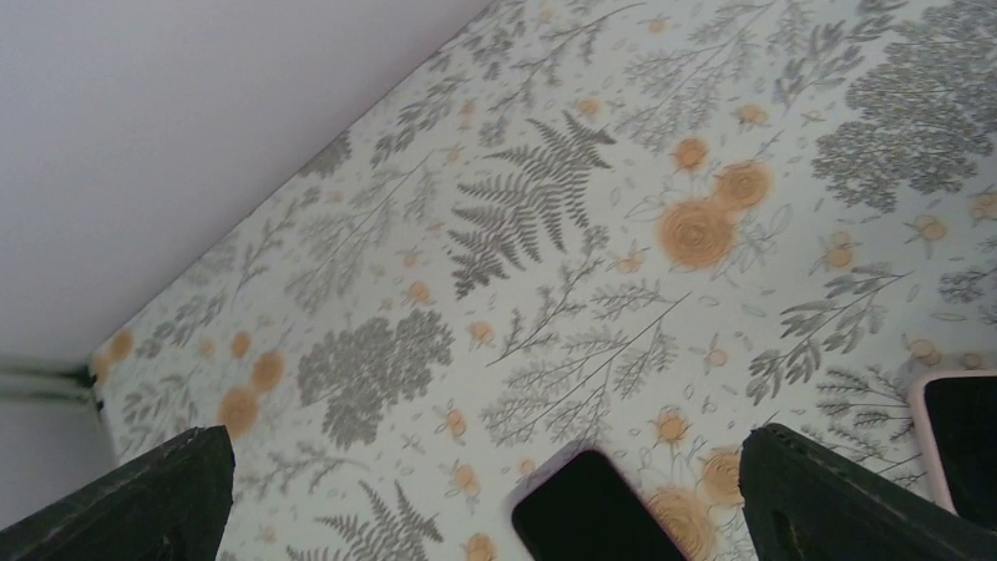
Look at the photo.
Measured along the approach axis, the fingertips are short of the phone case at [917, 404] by 14.7 cm.
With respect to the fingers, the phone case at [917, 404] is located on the right.
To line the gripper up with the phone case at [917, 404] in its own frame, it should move 22.2 cm right and 11.0 cm down.
